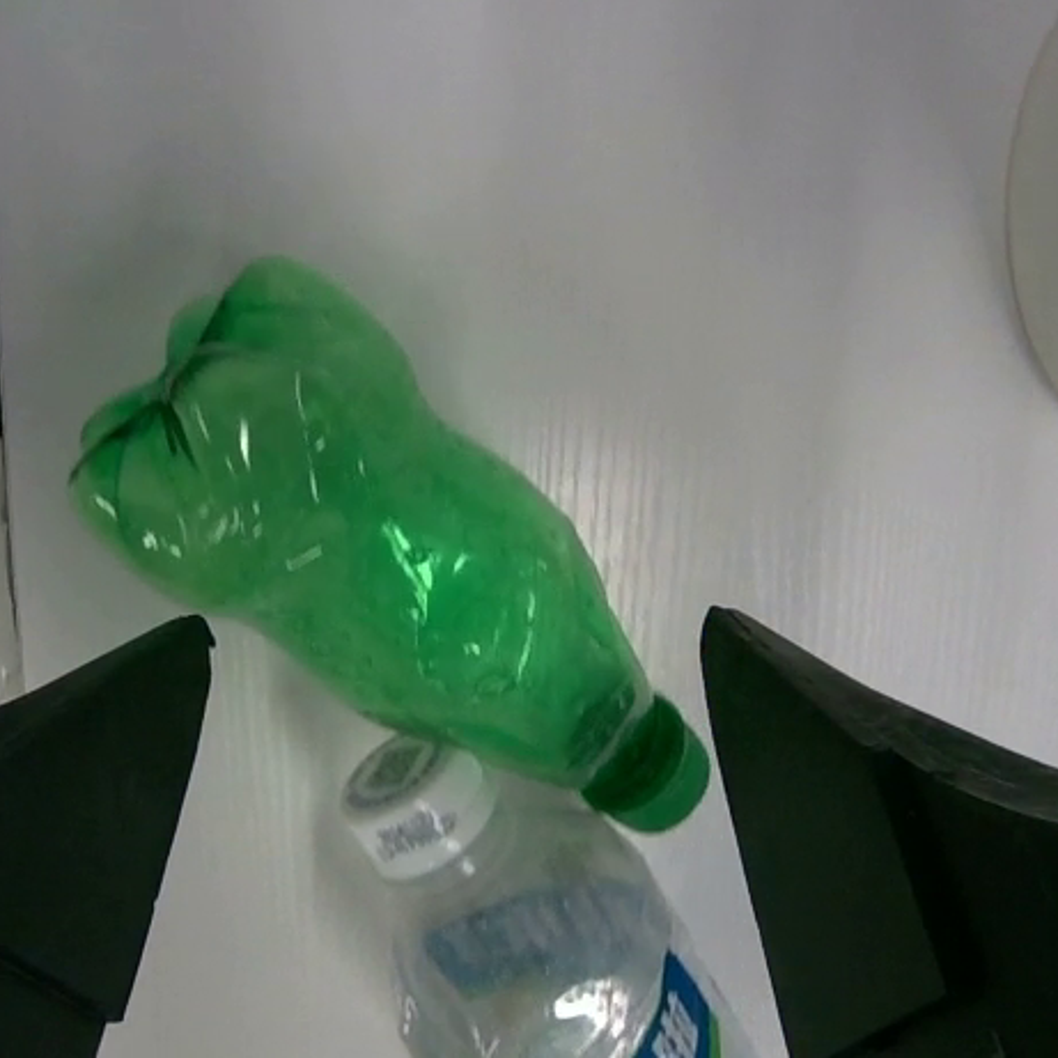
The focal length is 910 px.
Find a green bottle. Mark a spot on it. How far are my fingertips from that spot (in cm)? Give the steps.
Where the fingertips would meet: pixel (454, 631), depth ≈ 14.9 cm
Green bottle: pixel (281, 483), depth ≈ 14.9 cm
Forward = object depth - fingertip depth = 14.9 - 14.9 = 0.0 cm
Right of the fingertips ≈ -2.8 cm
Down from the fingertips ≈ -2.4 cm
Straight-line distance = √(forward² + right² + down²) = √(0.0² + (-2.8)² + (-2.4)²) = 3.7 cm
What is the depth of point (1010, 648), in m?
0.267
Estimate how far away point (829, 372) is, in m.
0.236
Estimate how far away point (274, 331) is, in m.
0.148
